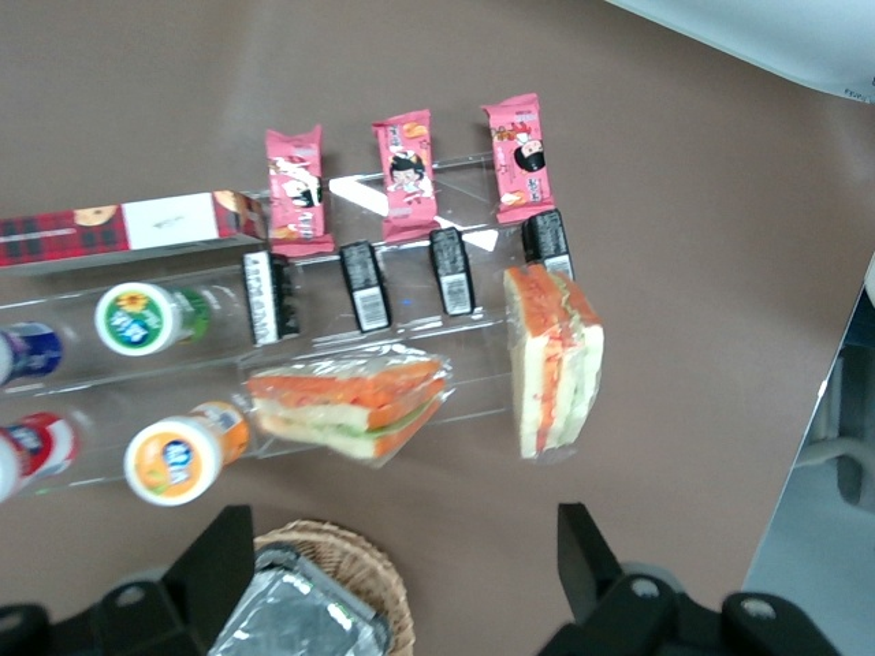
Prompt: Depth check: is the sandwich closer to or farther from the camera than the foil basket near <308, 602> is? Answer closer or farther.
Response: Closer.

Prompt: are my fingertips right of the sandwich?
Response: No.

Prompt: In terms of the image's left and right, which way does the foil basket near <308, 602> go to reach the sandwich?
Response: Right.

